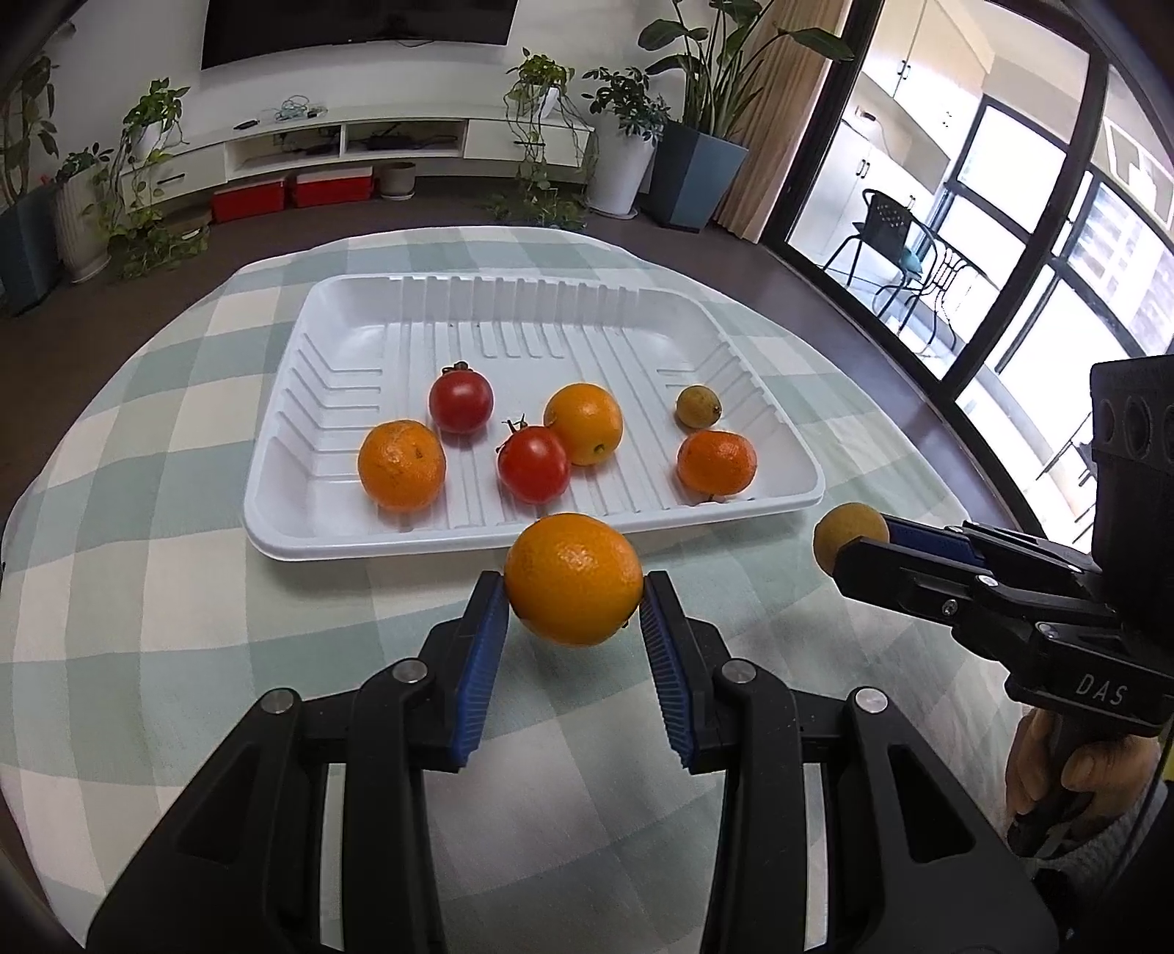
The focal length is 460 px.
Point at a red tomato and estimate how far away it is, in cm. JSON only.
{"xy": [462, 395], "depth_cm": 21.1}
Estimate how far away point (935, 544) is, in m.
0.122
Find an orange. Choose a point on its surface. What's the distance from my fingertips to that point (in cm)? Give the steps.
Where the fingertips would meet: pixel (572, 593), depth ≈ 13.1 cm
Orange: pixel (572, 574), depth ≈ 11.1 cm
Ahead = object depth − fingertip depth = 11.1 − 13.1 = -2.0 cm
Right of the fingertips ≈ 0.0 cm
Down from the fingertips ≈ -1.0 cm
Straight-line distance = √(ahead² + right² + down²) = √((-2.0)² + 0.0² + (-1.0)²) = 2.2 cm
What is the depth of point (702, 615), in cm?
19.1
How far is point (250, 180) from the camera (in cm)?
128.2
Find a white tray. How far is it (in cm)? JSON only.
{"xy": [368, 346], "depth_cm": 25.8}
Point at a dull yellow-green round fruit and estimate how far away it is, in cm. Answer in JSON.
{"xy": [698, 409], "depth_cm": 25.7}
